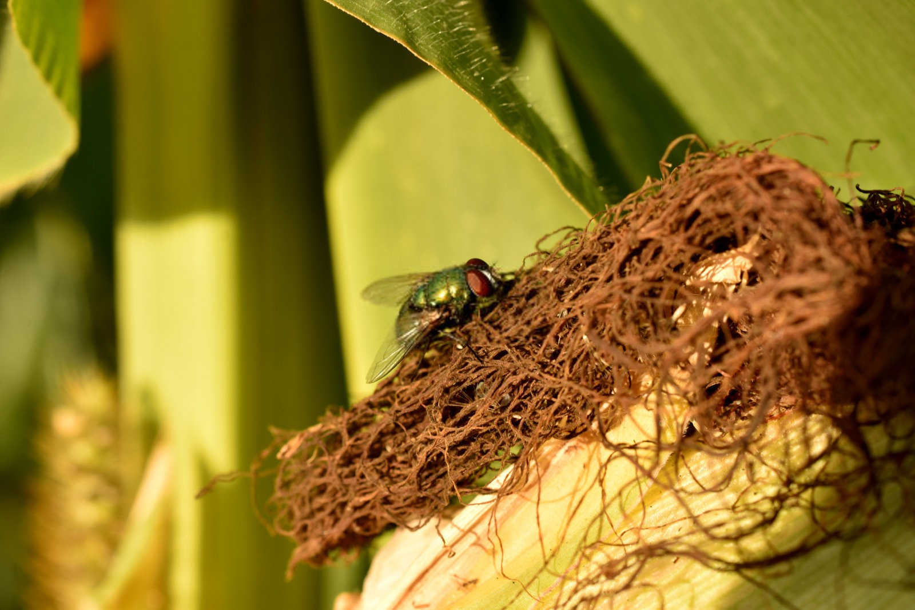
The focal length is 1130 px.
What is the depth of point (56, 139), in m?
0.083
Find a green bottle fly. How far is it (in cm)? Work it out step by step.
Pixel: (430, 306)
Edge pixels: (366, 376), (490, 268)
Size in pixels = √((490 − 366)² + (376 − 268)²) = 164 px
Actual size ≈ 1.0 cm
Distance = focal length × actual size / size in pixels = 1130 × 1.0 / 164 = 6.9 cm
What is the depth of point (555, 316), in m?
0.065
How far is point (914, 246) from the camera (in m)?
0.057
